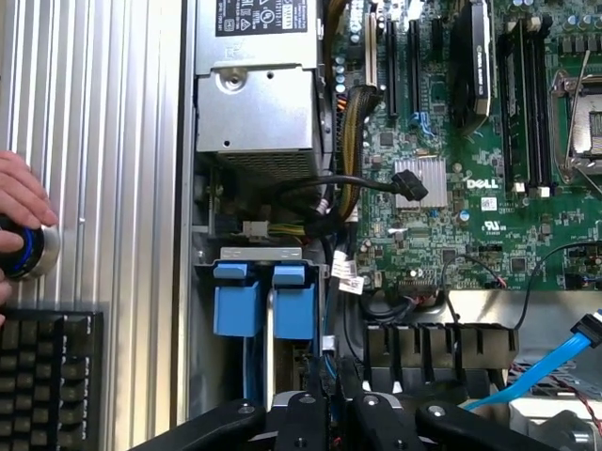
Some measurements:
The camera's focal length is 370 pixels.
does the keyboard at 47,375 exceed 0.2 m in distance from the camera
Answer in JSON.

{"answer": true}

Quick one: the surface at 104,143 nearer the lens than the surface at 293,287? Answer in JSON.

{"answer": false}

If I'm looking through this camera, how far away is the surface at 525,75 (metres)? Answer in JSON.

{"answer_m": 0.321}

